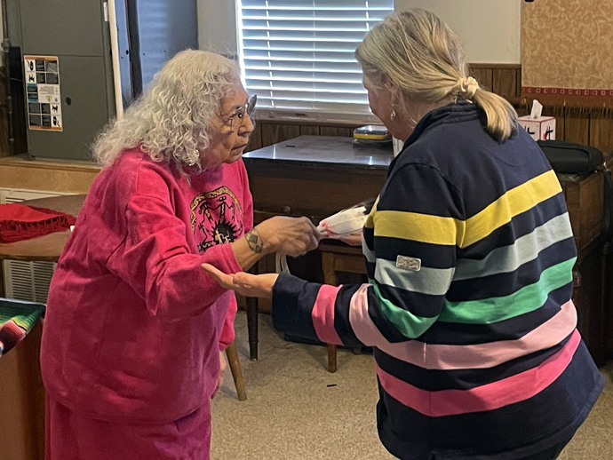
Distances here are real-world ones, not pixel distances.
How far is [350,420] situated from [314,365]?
1.66 ft

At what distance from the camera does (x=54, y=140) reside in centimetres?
382

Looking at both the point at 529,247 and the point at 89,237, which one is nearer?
the point at 529,247

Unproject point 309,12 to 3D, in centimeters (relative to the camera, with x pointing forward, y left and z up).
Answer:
(390, -1, 102)

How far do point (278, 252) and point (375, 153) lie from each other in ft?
5.97

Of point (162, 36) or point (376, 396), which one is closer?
point (376, 396)

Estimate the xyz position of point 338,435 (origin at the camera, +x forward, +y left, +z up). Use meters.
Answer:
(2.93, -0.11, -0.73)

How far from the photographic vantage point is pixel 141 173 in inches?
65.4

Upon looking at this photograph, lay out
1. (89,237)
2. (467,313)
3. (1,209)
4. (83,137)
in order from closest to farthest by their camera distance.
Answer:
1. (467,313)
2. (89,237)
3. (1,209)
4. (83,137)

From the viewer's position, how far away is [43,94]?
12.4ft

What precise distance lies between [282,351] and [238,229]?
1812 millimetres

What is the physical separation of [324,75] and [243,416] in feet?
5.57

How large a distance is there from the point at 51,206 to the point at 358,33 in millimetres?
1608

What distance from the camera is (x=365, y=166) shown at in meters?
3.21

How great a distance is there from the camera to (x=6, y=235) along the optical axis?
2.74 m

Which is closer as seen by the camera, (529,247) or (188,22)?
(529,247)

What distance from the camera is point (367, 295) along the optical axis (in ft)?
4.56

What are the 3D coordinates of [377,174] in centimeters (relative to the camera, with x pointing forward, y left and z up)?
(322, -27, 22)

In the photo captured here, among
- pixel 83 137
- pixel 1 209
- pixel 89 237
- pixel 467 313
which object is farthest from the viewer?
pixel 83 137

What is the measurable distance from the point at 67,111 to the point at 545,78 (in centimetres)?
208

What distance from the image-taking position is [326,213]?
338 centimetres

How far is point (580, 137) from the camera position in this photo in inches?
131

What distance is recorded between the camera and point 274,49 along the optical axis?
404 centimetres
